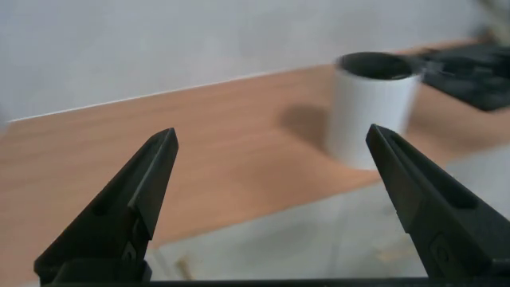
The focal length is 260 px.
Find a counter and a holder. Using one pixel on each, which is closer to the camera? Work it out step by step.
Counter: pixel (199, 159), depth ~ 60.2 cm
Holder: pixel (370, 108), depth ~ 46.3 cm
Compare the depths: 46.3 < 60.2
Closer: holder
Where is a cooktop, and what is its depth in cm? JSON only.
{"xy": [474, 72], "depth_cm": 93.7}
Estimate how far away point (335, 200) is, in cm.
52.3
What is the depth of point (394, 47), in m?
1.11
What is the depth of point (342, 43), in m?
1.02
